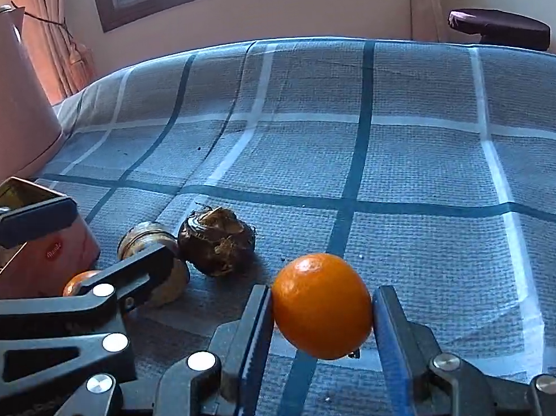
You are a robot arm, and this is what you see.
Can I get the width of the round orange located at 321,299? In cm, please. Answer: ~3.3 cm.
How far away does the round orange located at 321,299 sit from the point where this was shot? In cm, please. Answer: ~11.1 cm.
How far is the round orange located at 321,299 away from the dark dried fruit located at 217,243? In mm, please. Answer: ~81 mm.
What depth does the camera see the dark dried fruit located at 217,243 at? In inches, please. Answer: ~6.7 in.
